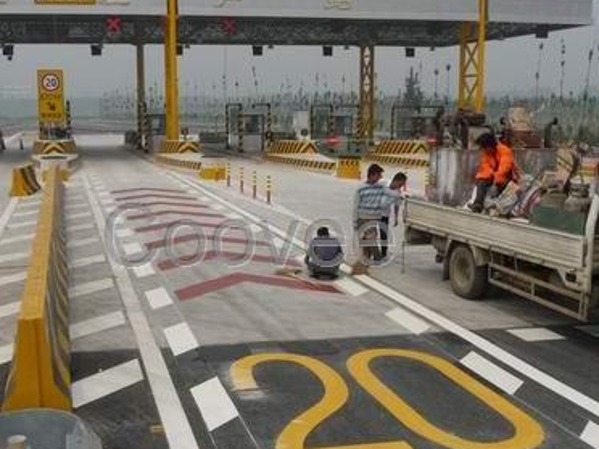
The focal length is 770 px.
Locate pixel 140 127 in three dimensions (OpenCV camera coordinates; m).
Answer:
(-10.90, -6.64, 52.72)

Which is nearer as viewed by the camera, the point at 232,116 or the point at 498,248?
the point at 498,248

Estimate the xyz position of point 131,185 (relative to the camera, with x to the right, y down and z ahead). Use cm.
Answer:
(-590, -136, 2684)

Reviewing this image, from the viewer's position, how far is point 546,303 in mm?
9339

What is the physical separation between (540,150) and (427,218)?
2.15 metres

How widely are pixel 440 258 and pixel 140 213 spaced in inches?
362

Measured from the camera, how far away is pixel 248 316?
9.88 m

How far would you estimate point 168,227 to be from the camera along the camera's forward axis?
1687cm

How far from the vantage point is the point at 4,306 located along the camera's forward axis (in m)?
10.1

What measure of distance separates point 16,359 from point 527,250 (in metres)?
6.11

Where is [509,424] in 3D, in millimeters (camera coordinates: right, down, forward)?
(1778, 1697, 6664)

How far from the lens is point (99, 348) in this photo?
27.4 ft

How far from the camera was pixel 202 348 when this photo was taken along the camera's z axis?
27.9 ft

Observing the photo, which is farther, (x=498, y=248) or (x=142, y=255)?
(x=142, y=255)

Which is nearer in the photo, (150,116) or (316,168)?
(316,168)

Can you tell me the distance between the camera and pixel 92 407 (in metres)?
6.72

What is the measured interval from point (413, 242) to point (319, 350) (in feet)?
14.9

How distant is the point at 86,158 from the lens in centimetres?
4334

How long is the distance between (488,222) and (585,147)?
3.39m

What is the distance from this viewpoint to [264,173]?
111 feet

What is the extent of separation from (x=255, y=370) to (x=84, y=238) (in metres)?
8.69

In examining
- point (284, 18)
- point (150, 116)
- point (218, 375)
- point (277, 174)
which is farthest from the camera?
point (150, 116)

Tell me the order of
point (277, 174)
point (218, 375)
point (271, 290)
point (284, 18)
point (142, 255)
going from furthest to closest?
point (284, 18) → point (277, 174) → point (142, 255) → point (271, 290) → point (218, 375)
